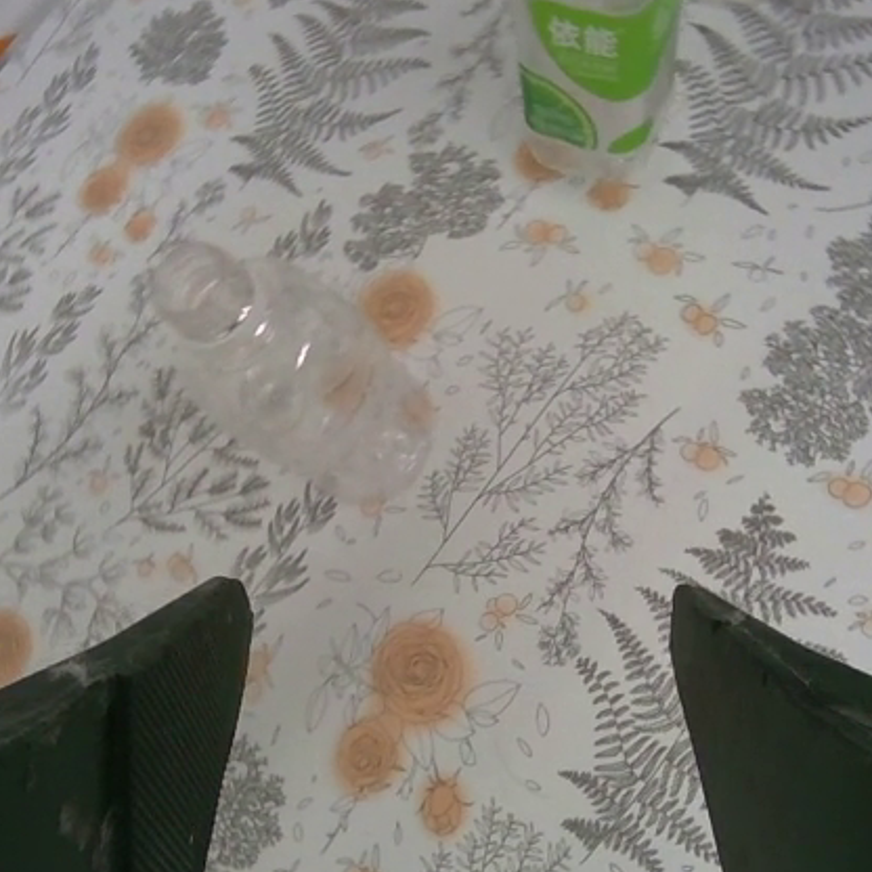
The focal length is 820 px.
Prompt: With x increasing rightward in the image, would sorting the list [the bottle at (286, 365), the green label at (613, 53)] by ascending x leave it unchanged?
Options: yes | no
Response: yes

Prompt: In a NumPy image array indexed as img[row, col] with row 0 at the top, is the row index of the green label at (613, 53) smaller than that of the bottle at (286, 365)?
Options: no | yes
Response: yes

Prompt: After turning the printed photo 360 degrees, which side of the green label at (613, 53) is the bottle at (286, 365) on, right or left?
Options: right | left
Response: left

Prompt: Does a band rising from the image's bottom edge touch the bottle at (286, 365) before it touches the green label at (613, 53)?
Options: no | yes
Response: yes

